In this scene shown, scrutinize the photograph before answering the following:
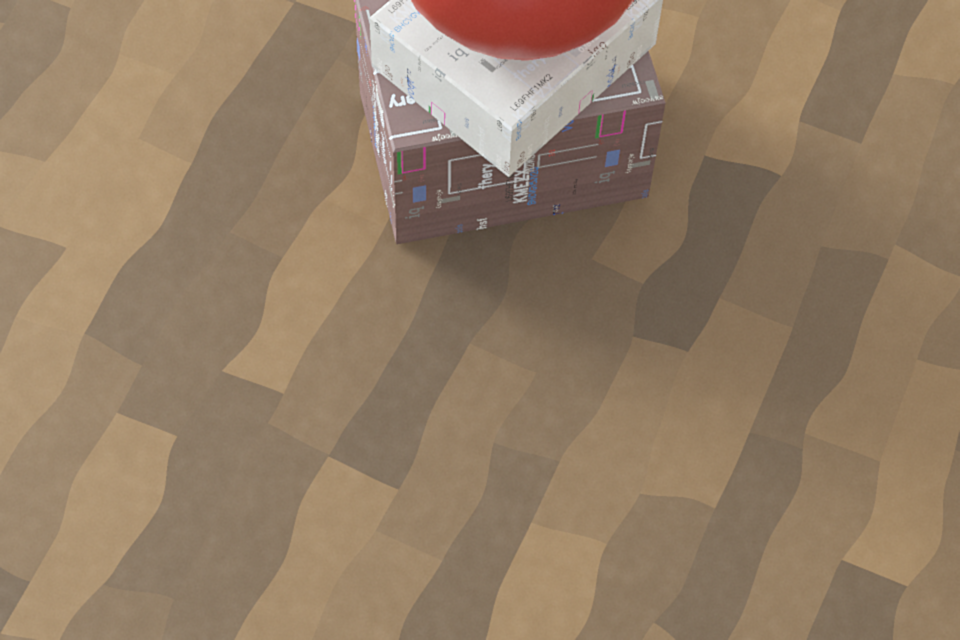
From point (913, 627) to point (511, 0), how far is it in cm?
22.6

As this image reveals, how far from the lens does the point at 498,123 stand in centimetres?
59.2

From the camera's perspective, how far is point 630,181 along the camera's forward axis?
0.67 metres

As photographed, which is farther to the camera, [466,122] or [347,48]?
[347,48]

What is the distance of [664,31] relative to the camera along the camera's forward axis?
0.71m

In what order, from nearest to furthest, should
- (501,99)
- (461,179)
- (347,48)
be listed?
(501,99), (461,179), (347,48)

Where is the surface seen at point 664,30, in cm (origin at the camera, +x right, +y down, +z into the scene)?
(6.5, -10.2, 71.1)

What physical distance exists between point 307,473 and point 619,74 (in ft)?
0.52

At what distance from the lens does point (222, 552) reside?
0.62 metres

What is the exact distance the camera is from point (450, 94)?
0.60 m

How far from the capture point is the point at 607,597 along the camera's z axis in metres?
0.61

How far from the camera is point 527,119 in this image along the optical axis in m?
0.59

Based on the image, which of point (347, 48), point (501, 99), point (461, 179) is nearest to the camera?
point (501, 99)

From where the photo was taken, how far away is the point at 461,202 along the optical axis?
2.143ft

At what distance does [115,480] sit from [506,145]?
0.16 metres

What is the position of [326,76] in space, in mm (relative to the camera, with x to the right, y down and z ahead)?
(-53, -84, 699)

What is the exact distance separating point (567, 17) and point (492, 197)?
0.358ft

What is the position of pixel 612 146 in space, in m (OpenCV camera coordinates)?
(0.042, -0.055, 0.643)

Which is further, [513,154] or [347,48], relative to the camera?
[347,48]

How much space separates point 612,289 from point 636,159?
0.04m

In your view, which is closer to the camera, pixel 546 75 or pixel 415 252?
pixel 546 75

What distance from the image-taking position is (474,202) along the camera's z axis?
2.149ft

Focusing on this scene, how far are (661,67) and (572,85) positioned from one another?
0.11m
